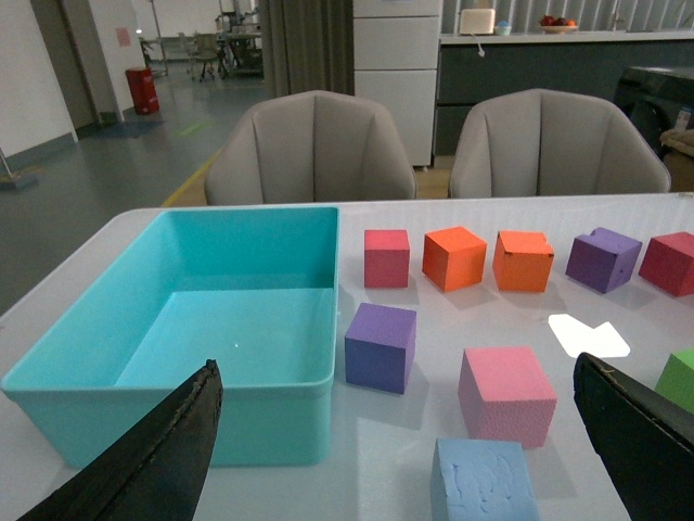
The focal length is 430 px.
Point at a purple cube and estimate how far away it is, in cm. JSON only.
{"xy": [380, 337], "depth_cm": 40.0}
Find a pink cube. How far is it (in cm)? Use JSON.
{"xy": [506, 396], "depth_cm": 33.4}
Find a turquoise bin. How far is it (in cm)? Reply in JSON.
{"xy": [230, 287], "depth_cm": 59.5}
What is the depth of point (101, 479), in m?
0.066
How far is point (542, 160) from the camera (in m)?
1.043
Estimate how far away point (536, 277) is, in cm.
55.4
